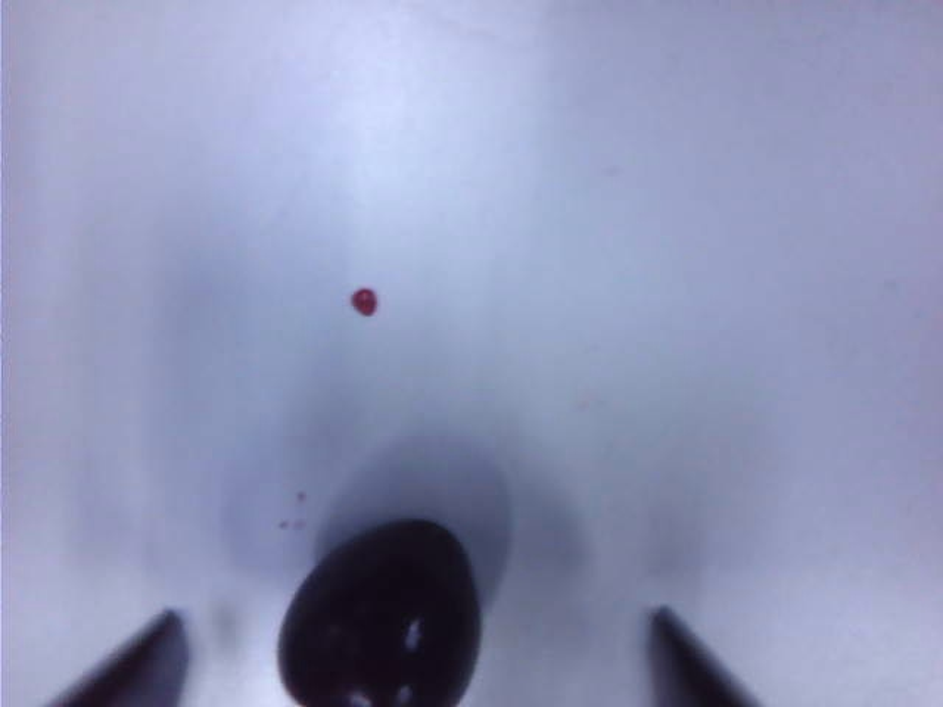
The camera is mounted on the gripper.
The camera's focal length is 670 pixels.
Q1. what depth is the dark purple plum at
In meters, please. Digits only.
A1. 0.096

